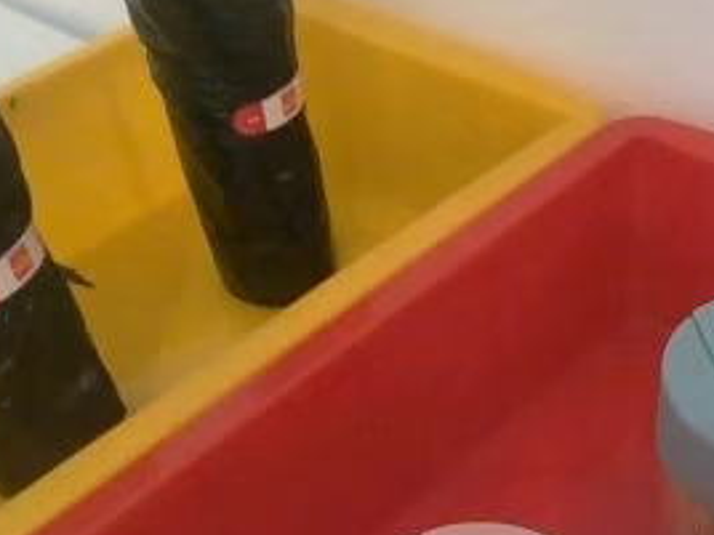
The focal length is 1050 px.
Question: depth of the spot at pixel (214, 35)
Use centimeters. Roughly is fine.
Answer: Close to 30 centimeters.

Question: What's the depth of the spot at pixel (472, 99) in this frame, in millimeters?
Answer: The camera is 343 millimeters from the spot at pixel (472, 99).

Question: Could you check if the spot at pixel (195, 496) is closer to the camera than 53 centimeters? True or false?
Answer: true

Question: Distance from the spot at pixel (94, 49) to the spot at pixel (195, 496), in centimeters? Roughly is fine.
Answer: That's roughly 21 centimeters.

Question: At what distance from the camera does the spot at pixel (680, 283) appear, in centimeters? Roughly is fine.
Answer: It's 31 centimeters away.

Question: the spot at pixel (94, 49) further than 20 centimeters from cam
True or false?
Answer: true

